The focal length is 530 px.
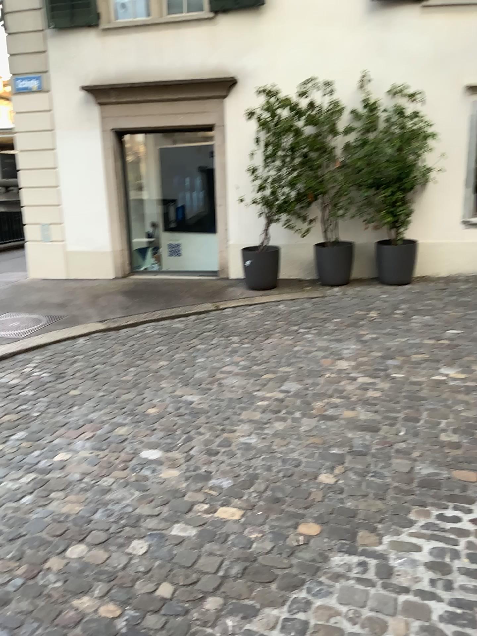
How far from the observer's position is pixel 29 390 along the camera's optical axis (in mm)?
4199

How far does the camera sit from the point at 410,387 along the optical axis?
3748 millimetres

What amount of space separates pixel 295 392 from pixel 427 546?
171 cm

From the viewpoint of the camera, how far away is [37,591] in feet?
6.78

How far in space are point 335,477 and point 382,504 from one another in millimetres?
299

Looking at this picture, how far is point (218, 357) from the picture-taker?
181 inches

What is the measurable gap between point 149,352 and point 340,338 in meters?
1.78

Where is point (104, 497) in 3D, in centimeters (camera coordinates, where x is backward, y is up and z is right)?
(-266, -91, -68)

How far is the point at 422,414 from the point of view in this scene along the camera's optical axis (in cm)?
331

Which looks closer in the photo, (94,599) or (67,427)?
(94,599)

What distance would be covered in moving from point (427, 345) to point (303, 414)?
5.77ft

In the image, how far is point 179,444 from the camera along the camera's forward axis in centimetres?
314

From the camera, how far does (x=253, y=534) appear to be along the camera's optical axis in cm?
230

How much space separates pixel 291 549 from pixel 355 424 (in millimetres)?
1189

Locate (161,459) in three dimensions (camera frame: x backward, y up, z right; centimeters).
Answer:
(-298, -81, -44)

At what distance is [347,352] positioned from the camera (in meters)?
4.53

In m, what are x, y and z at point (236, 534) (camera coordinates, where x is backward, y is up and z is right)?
(-2.31, -0.95, -0.02)

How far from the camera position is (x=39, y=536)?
2391 millimetres

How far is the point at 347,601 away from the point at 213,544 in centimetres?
61
